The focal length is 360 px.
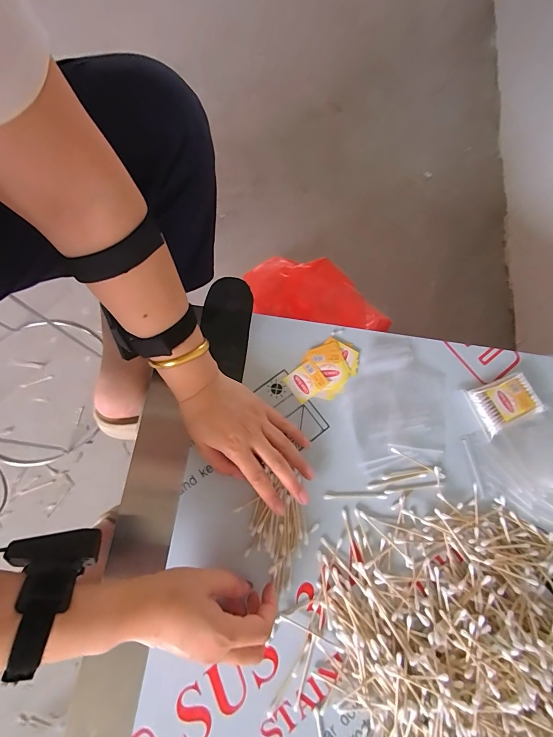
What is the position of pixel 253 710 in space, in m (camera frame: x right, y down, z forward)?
(-0.023, 0.338, 0.356)

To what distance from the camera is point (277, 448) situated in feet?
1.29

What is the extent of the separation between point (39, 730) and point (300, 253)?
1.18 meters

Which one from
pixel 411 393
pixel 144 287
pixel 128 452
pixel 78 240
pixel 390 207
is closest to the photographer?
pixel 78 240

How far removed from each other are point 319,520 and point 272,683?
6.27 inches

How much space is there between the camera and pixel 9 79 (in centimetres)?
17.9

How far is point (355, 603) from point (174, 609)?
188 millimetres

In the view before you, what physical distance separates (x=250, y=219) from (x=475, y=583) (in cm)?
97.1

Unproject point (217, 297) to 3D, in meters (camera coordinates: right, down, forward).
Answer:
(-0.078, -0.093, 0.472)

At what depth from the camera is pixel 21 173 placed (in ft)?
0.71

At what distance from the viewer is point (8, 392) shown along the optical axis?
862 millimetres

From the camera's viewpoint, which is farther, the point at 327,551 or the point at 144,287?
the point at 327,551

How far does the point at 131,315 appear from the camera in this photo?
322 millimetres

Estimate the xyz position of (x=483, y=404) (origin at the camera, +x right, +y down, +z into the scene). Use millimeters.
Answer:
(254, 44, 442)

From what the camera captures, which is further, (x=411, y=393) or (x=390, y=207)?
(x=390, y=207)

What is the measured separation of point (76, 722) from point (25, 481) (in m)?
0.61

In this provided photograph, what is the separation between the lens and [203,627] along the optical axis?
29.9cm

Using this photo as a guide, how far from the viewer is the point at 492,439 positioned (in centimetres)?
43.5

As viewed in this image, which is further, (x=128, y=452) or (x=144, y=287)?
(x=128, y=452)

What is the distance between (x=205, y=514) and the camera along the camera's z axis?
396 millimetres

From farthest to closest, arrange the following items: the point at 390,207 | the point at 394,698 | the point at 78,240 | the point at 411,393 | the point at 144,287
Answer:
the point at 390,207
the point at 411,393
the point at 394,698
the point at 144,287
the point at 78,240

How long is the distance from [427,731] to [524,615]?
0.489 ft

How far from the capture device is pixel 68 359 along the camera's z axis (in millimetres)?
890
